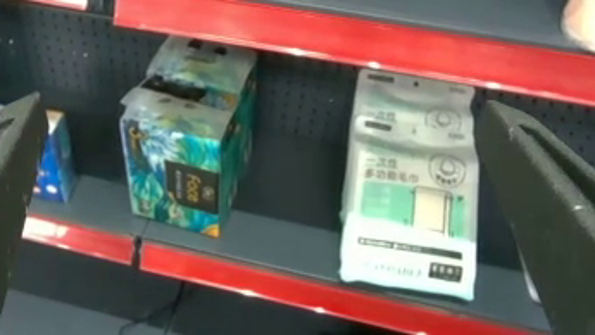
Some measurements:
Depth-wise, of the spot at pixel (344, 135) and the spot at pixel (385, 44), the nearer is the spot at pixel (385, 44).
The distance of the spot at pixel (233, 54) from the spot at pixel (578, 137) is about 53.7 cm.
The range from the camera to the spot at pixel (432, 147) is 82.1 cm.
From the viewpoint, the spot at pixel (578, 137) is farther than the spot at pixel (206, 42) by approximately 14.1 cm.
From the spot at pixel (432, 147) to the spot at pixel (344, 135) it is 16.4 cm.
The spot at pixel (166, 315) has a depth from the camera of 105.1 cm.
